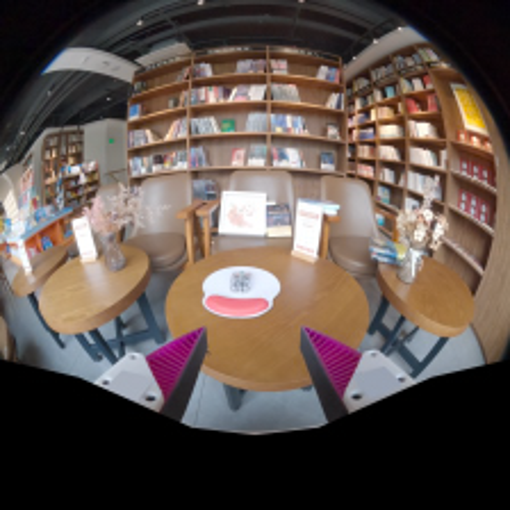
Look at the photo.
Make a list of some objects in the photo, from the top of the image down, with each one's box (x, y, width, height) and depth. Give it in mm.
1. book: [130, 105, 13, 16], 1571 mm
2. book: [221, 118, 14, 14], 1946 mm
3. book: [326, 123, 13, 16], 1846 mm
4. book: [232, 148, 14, 18], 2179 mm
5. book: [321, 153, 14, 18], 2063 mm
6. brown leather chair: [198, 171, 98, 86], 1323 mm
7. brown leather chair: [125, 173, 78, 98], 1237 mm
8. brown leather chair: [321, 175, 57, 103], 1275 mm
9. framed picture: [219, 191, 47, 46], 1287 mm
10. white sign stand: [291, 200, 32, 62], 715 mm
11. book: [266, 203, 25, 34], 1269 mm
12. glass flower vase: [100, 232, 25, 39], 629 mm
13. glass flower vase: [396, 248, 30, 37], 565 mm
14. white red mouse pad: [203, 266, 77, 53], 538 mm

